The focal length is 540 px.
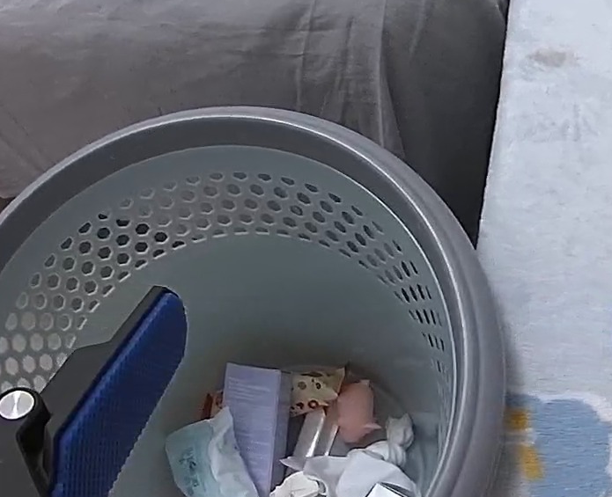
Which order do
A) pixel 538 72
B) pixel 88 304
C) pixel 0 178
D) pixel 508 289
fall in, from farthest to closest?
pixel 0 178 > pixel 88 304 > pixel 538 72 > pixel 508 289

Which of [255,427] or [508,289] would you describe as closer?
[508,289]

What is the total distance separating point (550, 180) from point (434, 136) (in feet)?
0.42

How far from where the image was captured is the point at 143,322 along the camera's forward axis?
10.4 cm

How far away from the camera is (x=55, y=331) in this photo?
0.30 meters

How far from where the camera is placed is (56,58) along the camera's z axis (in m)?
0.42

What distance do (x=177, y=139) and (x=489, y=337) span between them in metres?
0.19

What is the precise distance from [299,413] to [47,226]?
0.787ft

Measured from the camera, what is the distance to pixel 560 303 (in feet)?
0.66

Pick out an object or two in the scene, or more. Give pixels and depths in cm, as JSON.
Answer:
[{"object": "perforated bin", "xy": [225, 250], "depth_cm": 34.3}, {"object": "trash bin", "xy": [225, 301], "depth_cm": 37.1}]

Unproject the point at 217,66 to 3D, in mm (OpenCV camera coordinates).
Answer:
(-65, -124, 361)

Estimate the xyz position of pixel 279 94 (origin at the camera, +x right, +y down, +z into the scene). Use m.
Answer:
(-0.019, -0.103, 0.356)

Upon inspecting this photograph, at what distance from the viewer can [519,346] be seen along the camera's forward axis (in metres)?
0.20

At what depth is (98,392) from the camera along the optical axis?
0.274 ft

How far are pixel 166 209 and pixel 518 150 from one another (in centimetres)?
20.1

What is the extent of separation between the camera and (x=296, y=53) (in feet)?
1.11

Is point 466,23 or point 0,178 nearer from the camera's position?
point 466,23

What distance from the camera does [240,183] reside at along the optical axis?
29.9 cm
